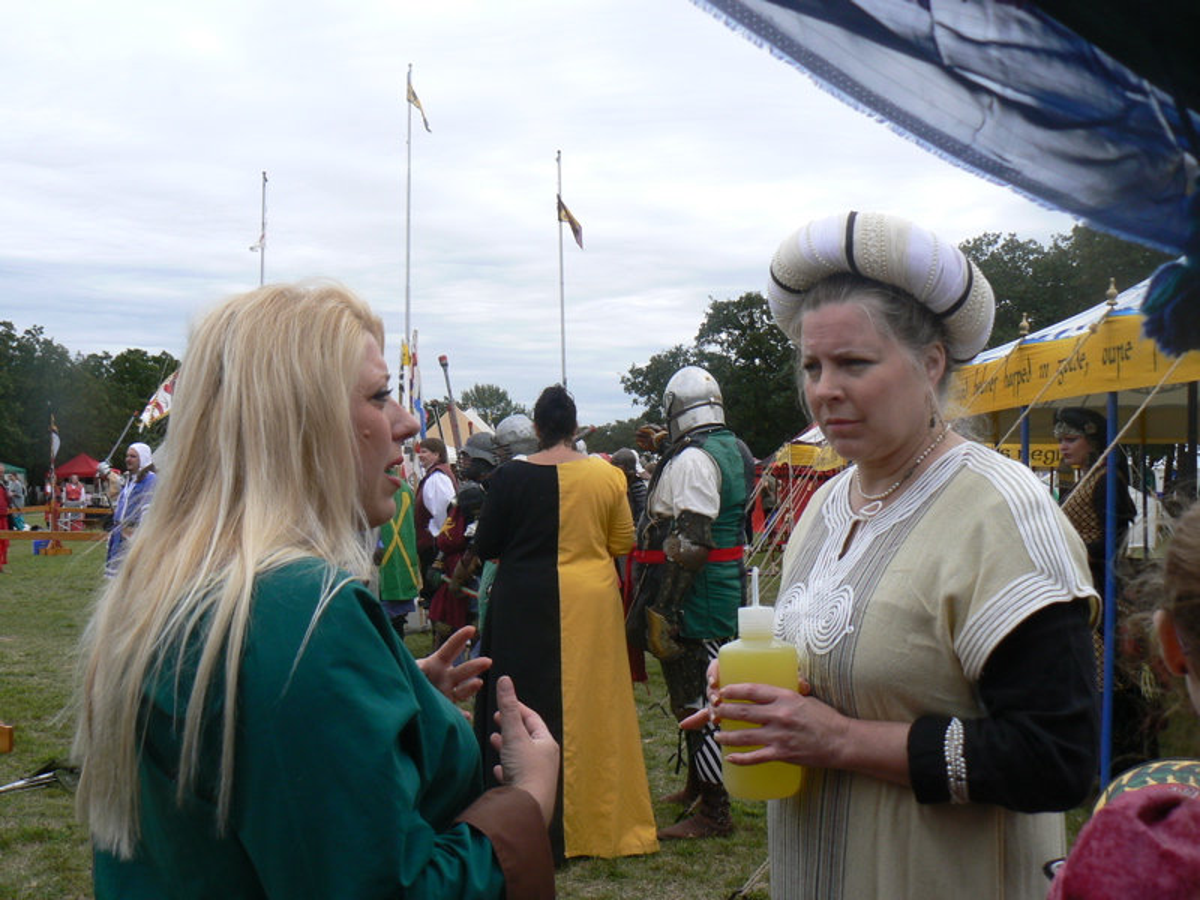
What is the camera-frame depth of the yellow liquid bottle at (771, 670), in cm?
150.0
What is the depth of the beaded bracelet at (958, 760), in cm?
134.0
